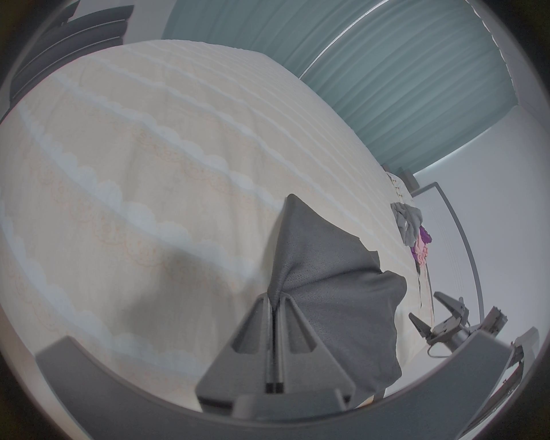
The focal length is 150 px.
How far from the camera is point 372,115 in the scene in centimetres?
108.8

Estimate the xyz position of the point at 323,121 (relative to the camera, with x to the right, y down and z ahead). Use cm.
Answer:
(17.8, -35.5, 46.0)

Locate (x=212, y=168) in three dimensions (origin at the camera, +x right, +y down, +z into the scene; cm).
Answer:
(-5.7, -4.7, 12.5)

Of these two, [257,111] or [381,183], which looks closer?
[257,111]

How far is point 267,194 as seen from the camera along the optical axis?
15.3cm

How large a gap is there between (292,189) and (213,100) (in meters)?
0.168

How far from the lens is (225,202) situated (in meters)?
0.121

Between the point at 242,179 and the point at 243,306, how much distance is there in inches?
4.36

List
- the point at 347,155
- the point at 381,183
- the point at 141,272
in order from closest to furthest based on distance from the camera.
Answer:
the point at 141,272, the point at 347,155, the point at 381,183

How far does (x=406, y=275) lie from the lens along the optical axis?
0.401m

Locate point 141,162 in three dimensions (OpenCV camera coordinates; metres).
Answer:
(-0.104, -0.046, 0.088)

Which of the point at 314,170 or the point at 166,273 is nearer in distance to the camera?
the point at 166,273

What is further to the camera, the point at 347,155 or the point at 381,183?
the point at 381,183

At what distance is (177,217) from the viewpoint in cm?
9.4

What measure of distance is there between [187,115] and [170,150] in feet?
0.199

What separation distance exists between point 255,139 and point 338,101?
149.2 cm

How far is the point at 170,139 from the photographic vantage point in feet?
0.357

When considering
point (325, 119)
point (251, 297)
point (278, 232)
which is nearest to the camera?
point (251, 297)

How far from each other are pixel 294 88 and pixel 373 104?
111.7 cm

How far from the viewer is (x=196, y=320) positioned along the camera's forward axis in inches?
2.98

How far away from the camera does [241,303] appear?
9.7cm

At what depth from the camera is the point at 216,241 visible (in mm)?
104

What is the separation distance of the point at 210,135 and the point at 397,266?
0.539 m
